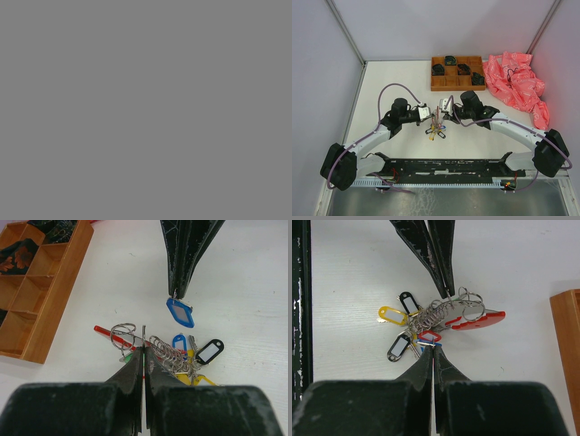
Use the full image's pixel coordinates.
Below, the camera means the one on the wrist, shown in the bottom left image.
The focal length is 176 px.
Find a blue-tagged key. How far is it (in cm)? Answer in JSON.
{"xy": [181, 313], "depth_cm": 15.2}
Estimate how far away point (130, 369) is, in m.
0.095
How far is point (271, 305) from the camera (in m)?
0.263
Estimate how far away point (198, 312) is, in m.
0.290
